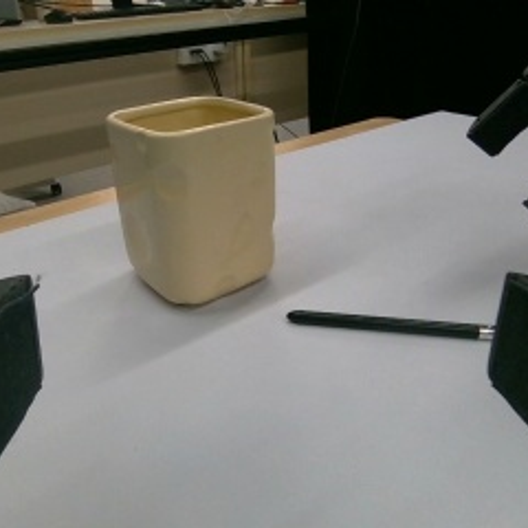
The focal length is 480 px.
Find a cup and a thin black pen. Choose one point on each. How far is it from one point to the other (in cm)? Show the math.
Cup: pixel (192, 166), depth ≈ 24.6 cm
Thin black pen: pixel (443, 328), depth ≈ 25.6 cm
Offset across the image ≈ 16.0 cm
Depth offset = 25.6 - 24.6 = 1.0 cm
Distance = √(offset across the image² + depth offset²) = √(16.0² + 1.0²) = 16.0 cm
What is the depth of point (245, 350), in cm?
25.7
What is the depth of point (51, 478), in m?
0.193
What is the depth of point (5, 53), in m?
1.002
